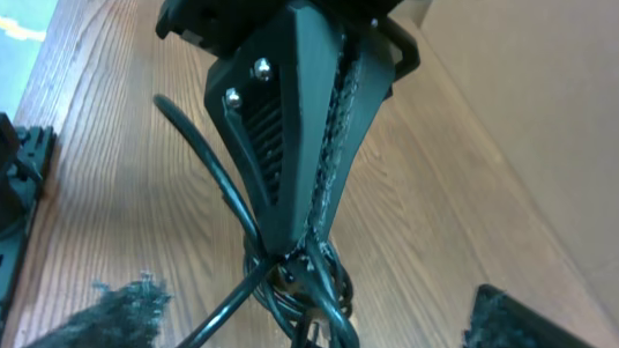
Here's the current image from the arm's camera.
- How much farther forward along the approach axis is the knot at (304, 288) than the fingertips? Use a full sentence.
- The along-axis distance from the fingertips to the knot at (304, 288) works out to 0.021 metres.
